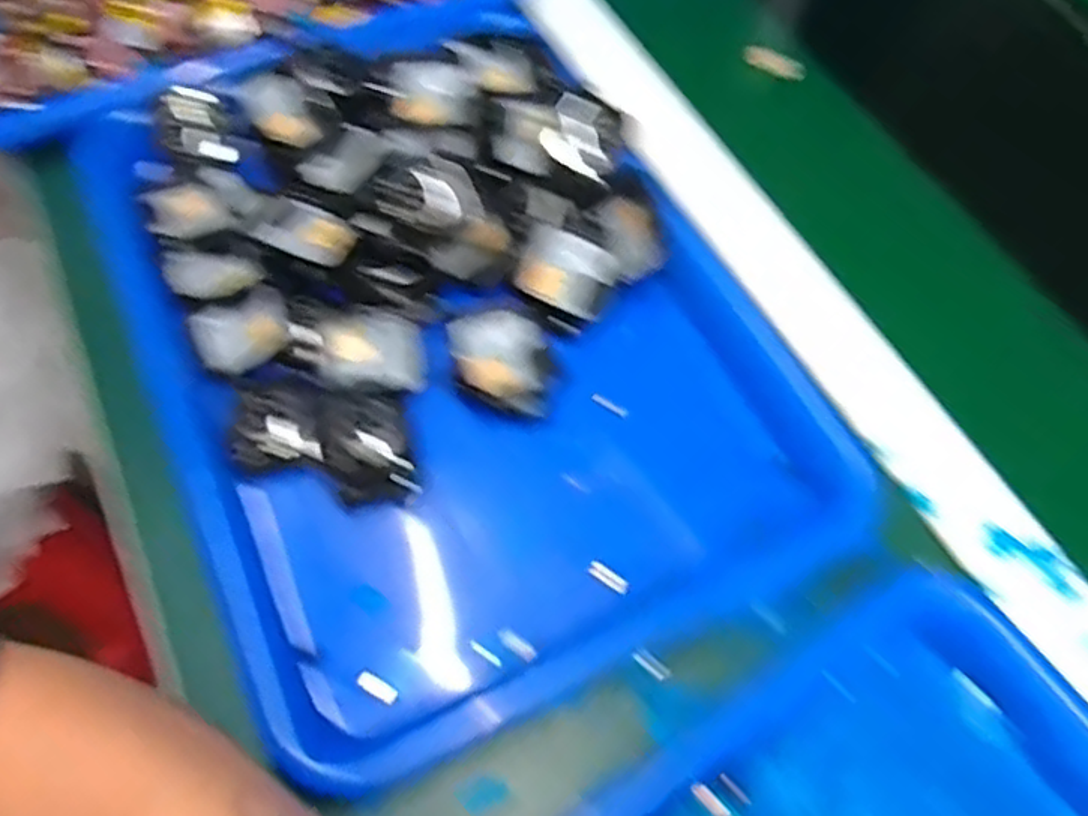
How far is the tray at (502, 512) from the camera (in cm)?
39.1
